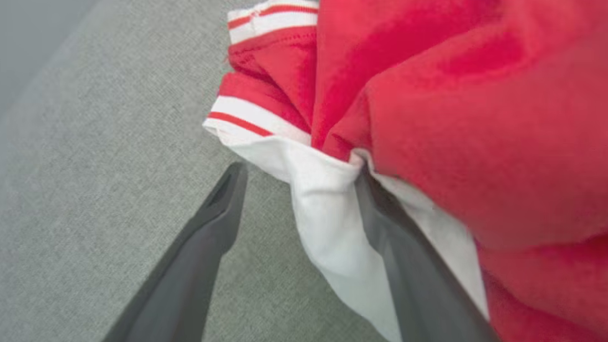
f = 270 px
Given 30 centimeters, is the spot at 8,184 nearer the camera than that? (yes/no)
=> Yes
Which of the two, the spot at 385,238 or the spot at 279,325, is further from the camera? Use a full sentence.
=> Of the two, the spot at 385,238 and the spot at 279,325, the farther is the spot at 279,325.
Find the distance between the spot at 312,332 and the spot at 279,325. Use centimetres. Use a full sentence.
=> The Euclidean distance from the spot at 312,332 to the spot at 279,325 measures 1.6 centimeters.
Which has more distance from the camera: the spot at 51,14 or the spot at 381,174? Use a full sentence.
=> Of the spot at 381,174 and the spot at 51,14, the one sitting further away is the spot at 51,14.
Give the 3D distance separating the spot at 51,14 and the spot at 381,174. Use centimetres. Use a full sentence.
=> The straight-line distance between the spot at 51,14 and the spot at 381,174 is 48.2 centimeters.
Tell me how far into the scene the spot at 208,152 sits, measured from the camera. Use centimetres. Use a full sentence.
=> From the lens, the spot at 208,152 is about 15.1 centimeters away.
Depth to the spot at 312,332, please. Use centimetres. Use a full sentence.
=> The range from the camera to the spot at 312,332 is 13.2 centimeters.
